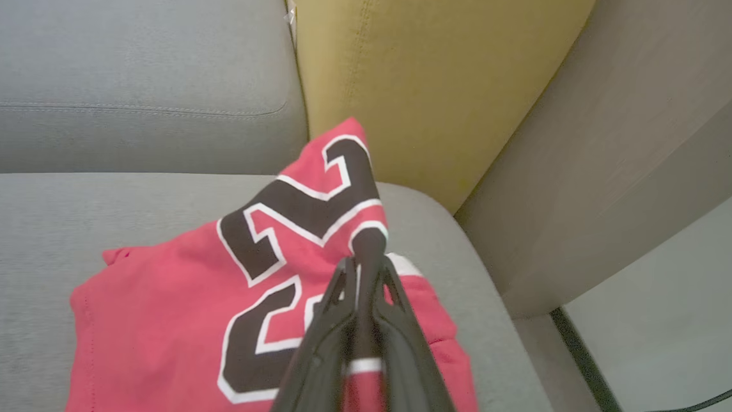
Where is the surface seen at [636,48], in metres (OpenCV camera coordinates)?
(0.299, -0.174, 0.358)

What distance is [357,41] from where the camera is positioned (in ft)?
1.243

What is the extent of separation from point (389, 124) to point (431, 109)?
0.187 feet

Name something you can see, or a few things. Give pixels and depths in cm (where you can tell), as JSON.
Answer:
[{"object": "dark cable", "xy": [686, 410]}, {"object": "pale wall panel", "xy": [621, 145], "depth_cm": 37.3}]

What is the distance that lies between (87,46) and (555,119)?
674 mm

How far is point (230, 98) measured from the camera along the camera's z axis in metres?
0.461

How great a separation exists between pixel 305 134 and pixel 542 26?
335 millimetres

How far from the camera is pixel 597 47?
0.401m

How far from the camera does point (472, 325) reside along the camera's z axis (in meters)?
0.251

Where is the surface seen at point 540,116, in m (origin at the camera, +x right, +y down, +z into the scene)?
(0.257, -0.132, 0.481)

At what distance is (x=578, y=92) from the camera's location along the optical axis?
0.428m

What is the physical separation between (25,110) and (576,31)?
668mm

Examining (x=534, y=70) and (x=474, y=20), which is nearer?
(x=474, y=20)

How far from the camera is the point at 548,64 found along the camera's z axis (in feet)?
1.316

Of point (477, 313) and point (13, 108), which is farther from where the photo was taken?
point (13, 108)

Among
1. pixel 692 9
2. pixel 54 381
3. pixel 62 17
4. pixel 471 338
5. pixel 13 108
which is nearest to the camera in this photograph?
pixel 54 381

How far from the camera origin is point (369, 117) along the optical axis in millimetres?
422

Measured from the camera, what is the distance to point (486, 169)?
527 millimetres
